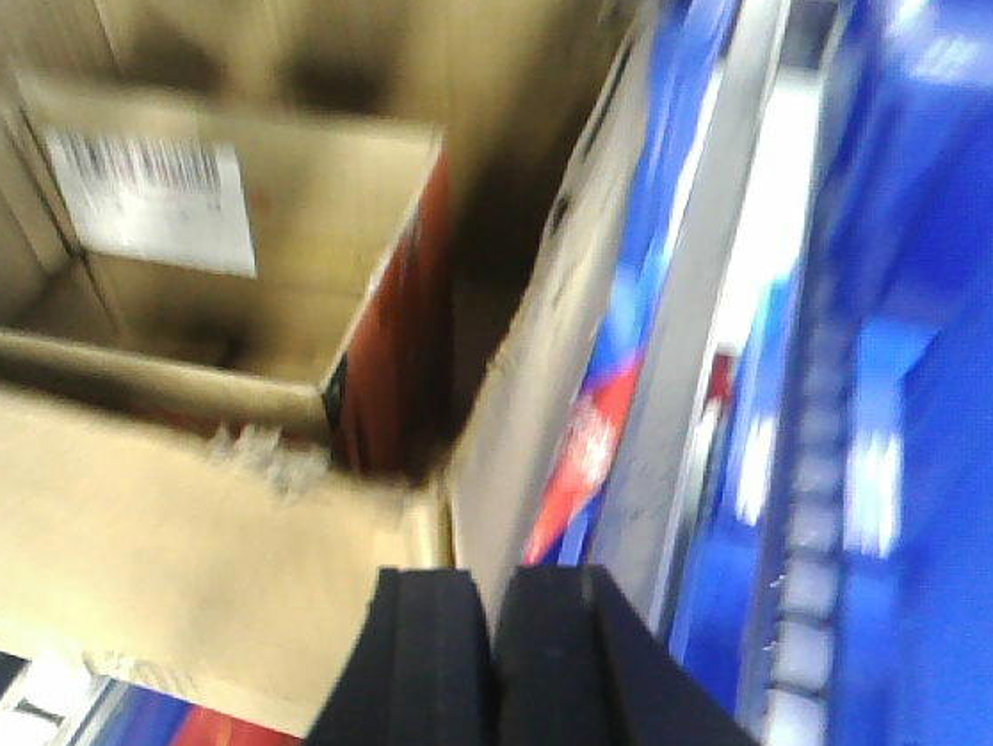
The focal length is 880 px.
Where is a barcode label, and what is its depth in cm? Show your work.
Position in the image: (155, 198)
Edge pixels: (58, 185), (248, 212)
Apparent size = sqrt((248 - 58)^2 + (212 - 185)^2) = 192 px
Actual size ≈ 9.8 cm
Distance = focal length * actual size / apparent size = 880 * 9.8 / 192 = 44.9 cm
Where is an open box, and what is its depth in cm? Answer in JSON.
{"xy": [191, 511], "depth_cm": 24.1}
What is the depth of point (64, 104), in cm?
40.7
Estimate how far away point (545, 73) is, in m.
0.449
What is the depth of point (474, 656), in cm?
9.2
